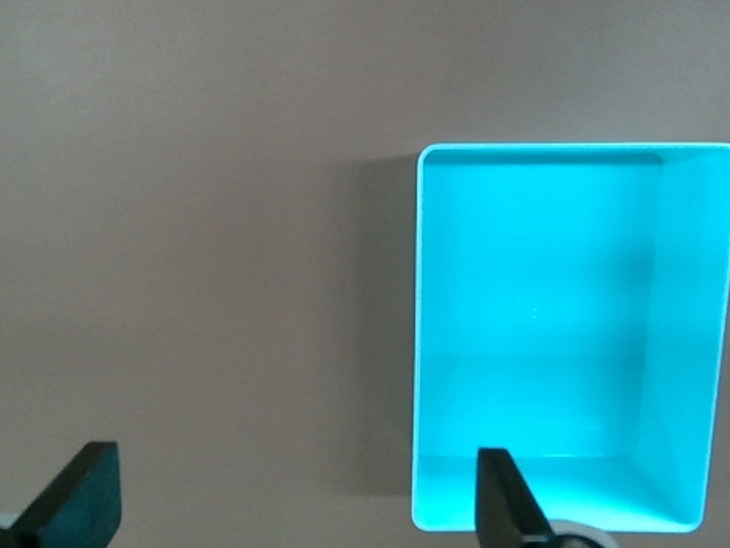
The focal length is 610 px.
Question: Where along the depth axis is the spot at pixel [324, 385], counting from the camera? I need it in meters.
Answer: 0.601

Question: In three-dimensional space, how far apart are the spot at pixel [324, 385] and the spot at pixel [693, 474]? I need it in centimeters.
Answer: 33.2

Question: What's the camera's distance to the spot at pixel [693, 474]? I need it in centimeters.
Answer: 53.9

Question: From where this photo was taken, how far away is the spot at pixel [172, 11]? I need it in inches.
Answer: 20.4

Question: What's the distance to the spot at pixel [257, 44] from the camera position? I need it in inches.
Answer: 20.7

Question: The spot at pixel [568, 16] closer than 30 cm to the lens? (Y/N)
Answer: N

